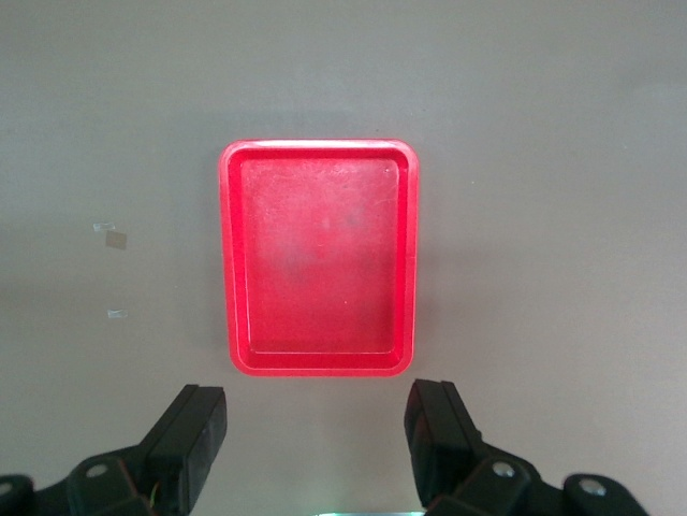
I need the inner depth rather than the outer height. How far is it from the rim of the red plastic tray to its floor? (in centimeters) 2.6
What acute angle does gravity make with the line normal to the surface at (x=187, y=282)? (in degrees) 0
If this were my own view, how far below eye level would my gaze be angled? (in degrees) 79
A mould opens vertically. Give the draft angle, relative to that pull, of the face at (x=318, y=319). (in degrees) 90
